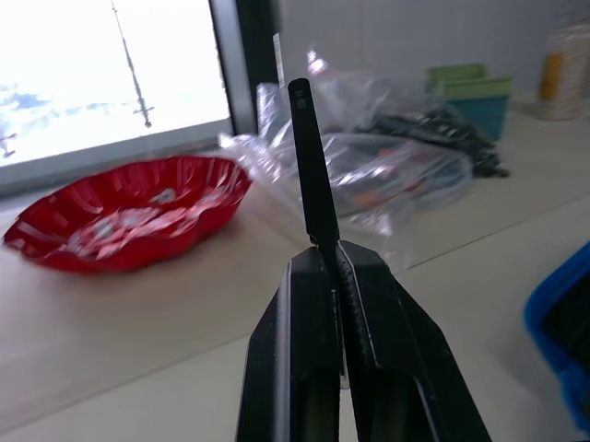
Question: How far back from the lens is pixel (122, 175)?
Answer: About 433 mm

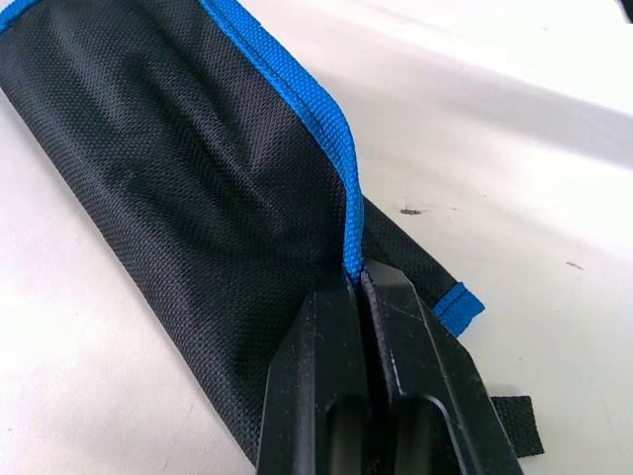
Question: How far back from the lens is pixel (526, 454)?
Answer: About 87 mm

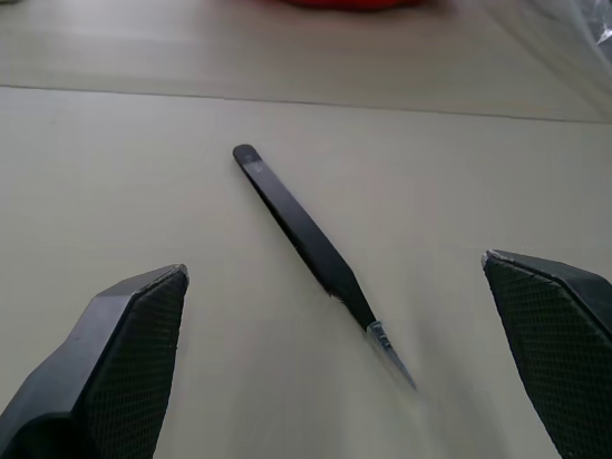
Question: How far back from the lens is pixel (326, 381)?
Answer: About 121 mm

